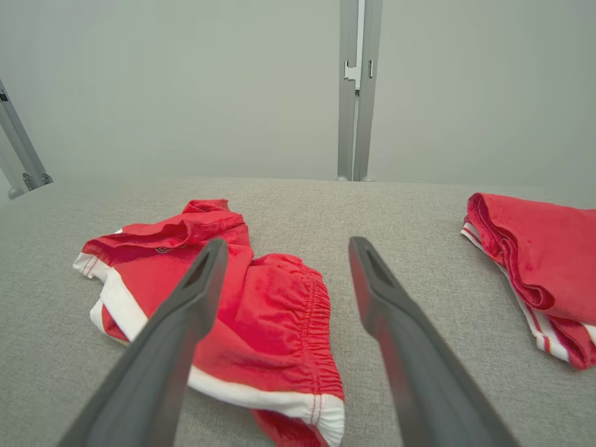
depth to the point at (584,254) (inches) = 10.6
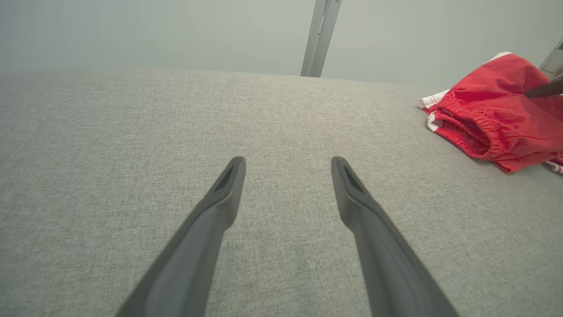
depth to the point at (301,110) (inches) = 10.9
